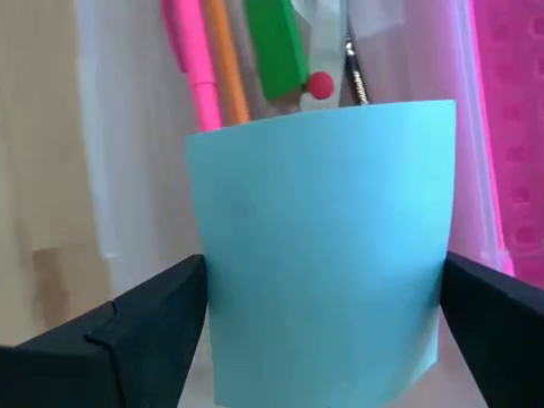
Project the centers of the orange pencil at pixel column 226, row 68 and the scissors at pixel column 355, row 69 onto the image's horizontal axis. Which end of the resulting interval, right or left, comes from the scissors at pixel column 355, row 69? right
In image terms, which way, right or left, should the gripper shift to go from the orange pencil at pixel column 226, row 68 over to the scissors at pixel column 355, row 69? right
